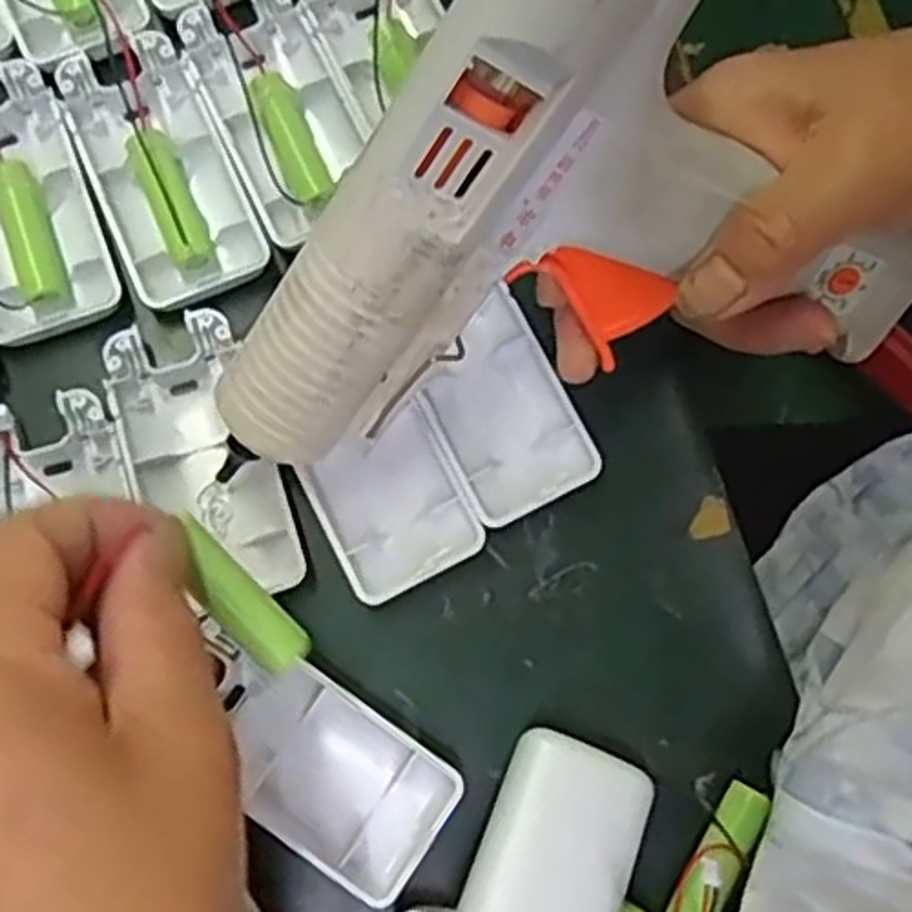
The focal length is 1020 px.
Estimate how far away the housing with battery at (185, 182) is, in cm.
35.0
